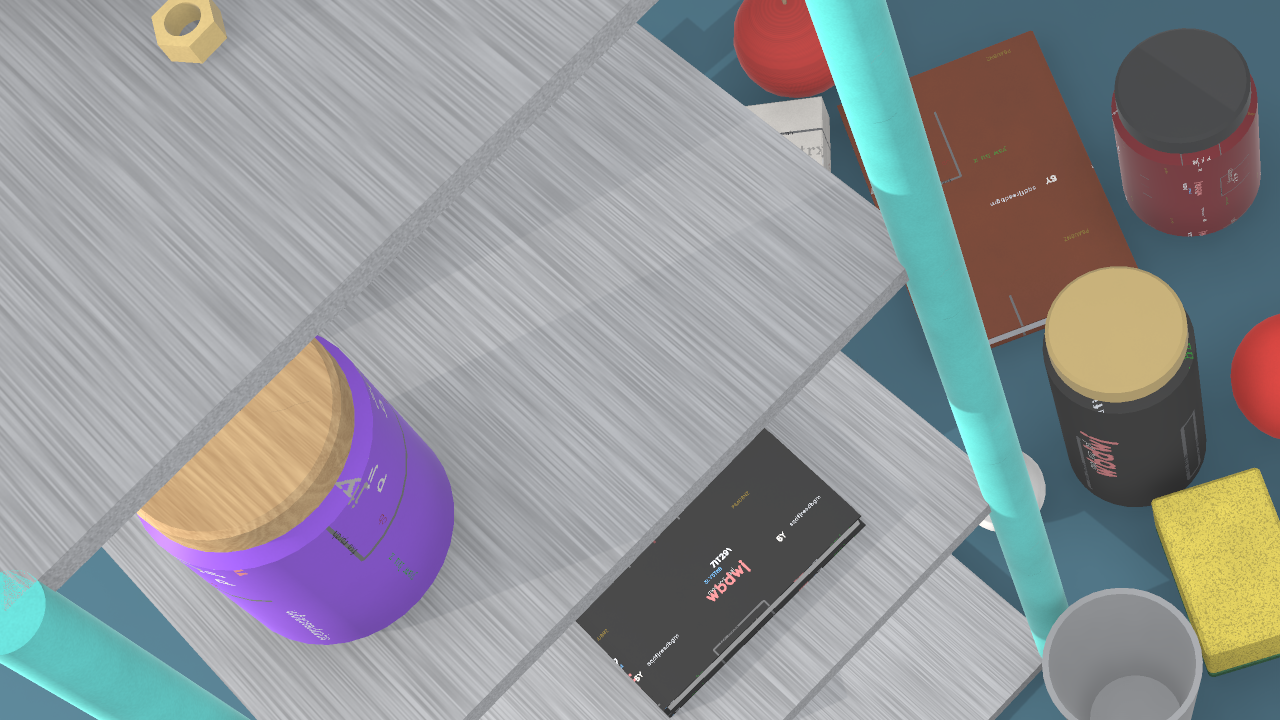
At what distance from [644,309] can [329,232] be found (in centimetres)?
24.2

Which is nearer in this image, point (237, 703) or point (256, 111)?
point (256, 111)

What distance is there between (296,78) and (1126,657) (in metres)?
0.680

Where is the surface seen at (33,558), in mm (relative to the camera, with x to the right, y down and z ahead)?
(-145, 47, 546)

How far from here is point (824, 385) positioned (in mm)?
1011

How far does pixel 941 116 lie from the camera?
130.8cm

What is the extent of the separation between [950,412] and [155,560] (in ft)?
1.840

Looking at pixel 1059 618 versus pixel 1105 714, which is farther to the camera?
pixel 1105 714

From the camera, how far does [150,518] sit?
68.8cm

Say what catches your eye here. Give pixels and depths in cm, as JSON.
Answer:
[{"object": "sponge", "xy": [1226, 567], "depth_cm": 113.0}]

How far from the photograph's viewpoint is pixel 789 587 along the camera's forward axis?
0.970 metres

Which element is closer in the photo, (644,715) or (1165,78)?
(644,715)

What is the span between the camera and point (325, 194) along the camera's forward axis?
0.567 m

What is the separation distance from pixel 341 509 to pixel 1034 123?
2.285 feet

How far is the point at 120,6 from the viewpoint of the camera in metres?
0.609

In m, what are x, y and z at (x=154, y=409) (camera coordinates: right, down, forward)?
(-0.118, 0.012, 0.554)

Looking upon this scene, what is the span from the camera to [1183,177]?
118.5cm

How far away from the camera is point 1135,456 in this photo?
112.7cm
